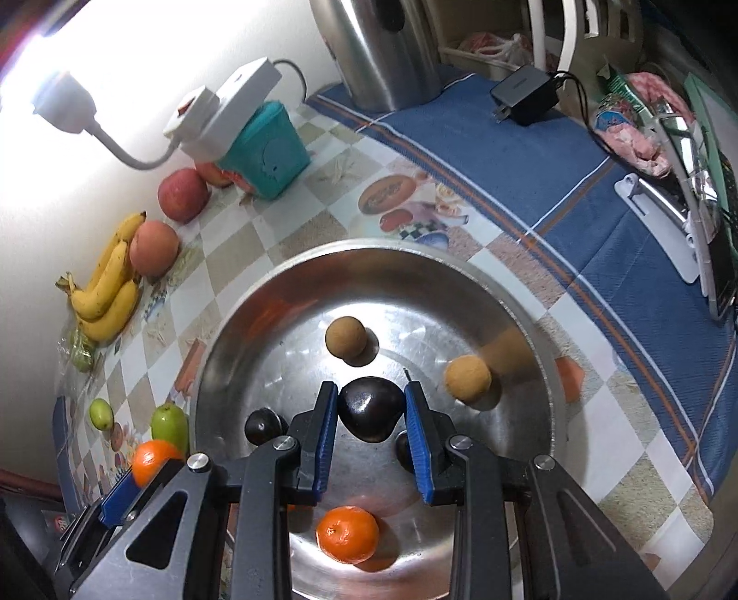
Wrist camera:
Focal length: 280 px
is the dark plum seen at <371, 409> nearer to camera compared to the round basin seen at <222, 342>
(A) Yes (B) No
A

In this photo, does the mandarin seen at <347, 534> lie less than 30 centimeters from the point the shot was taken from?
(A) No (B) Yes
B

For this image, determine the depth of the small dark fruit seen at <263, 427>.
(A) 8.0 centimeters (B) 16.4 centimeters
B

How far from the camera would you say pixel <191, 219> is?
(A) 17.8 centimeters (B) 32.2 centimeters (C) 9.8 centimeters
B

What distance is pixel <260, 369> from the camera at?
(A) 20.0 centimeters (B) 57.6 centimeters (C) 33.9 centimeters
A

I want the one farther from the camera, pixel <292, 162> or pixel <455, 323>.
(A) pixel <292, 162> (B) pixel <455, 323>
A

How far does pixel <246, 150> lie from the point of view of this shot?
(A) 20.6 centimeters (B) 39.7 centimeters
A

Which of pixel <491, 435> or pixel <511, 496> is the shorter distance from the camera?
(A) pixel <511, 496> (B) pixel <491, 435>
A

